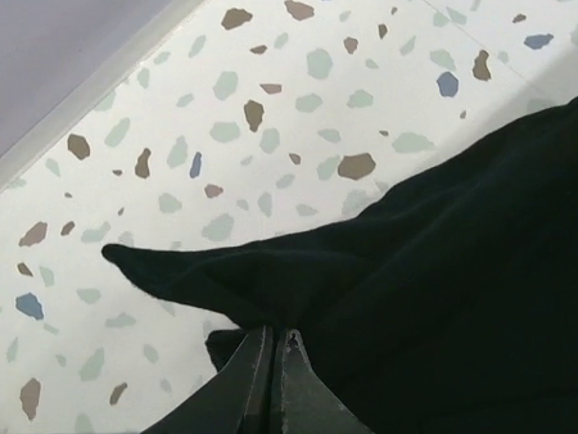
(1) Please report the distance between the lens and the spot at <67, 114>. (Unit: m) Return JSON.
Solution: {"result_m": 0.331}
(2) Of the spot at <448, 407> and the spot at <161, 114>, which has the smaller depth? Return JSON.
Solution: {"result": "spot at <448, 407>"}
(3) depth of the spot at <195, 55>
(Unit: m) Return JSON.
Solution: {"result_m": 0.325}
(4) Would you say the spot at <218, 104> sits under 0.14 m away from the camera? Return JSON.
Solution: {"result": false}
(5) Taking depth into account, what's the distance between the spot at <67, 114> and the spot at <218, 104>? (Unit: m) Return JSON.
Solution: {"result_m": 0.102}
(6) Tell me how far into the scene the spot at <555, 288> sits, measured from the camera. (Unit: m) Return JSON.
Solution: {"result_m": 0.237}
(7) how far away is the spot at <62, 30> from the camera in this shot
(Unit: m) Return JSON.
Solution: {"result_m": 0.302}
